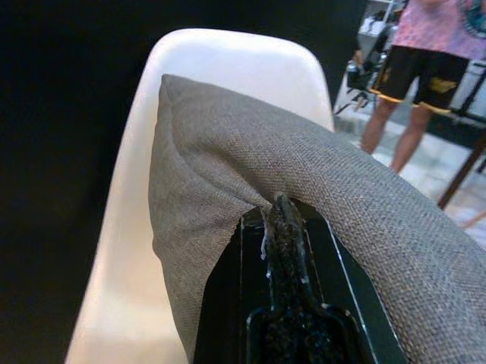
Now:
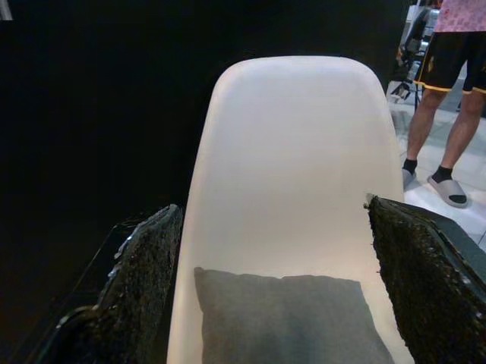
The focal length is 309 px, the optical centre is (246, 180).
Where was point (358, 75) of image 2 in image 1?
[300, 59]
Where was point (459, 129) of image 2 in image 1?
[405, 139]
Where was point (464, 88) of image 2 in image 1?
[413, 101]
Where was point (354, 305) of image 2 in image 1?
hidden
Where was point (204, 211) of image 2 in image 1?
[133, 181]
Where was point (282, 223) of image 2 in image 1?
hidden
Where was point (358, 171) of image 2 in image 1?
hidden
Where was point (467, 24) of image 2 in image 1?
[419, 41]
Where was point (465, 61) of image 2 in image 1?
[417, 77]
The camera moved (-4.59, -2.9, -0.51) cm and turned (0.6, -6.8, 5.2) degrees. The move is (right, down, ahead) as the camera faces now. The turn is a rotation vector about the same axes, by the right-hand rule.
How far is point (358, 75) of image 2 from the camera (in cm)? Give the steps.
In image 1: (300, 59)
Lens distortion: small
With the camera's turn undone = (300, 59) rotated by (-0.6, 6.8, -5.2) degrees = (327, 53)
Parallax in x = 327 - 358 = -31 px
Pixels from centre = 327 - 246 = 81 px
Depth = (focal length × move right - pixels from centre × move ahead) / parallax = (309 × (-4.59) - 81 × (-0.51)) / (-31) = (-1418.31 - (-41.31)) / (-31) = -1377 / (-31) = 44.4 cm
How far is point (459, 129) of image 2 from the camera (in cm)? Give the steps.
In image 1: (405, 139)
Lens distortion: small
With the camera's turn undone = (405, 139) rotated by (-0.6, 6.8, -5.2) degrees = (450, 122)
Parallax in x = 450 - 459 = -9 px, too small to triangulate
Depth by eye ≈ 144.9 cm
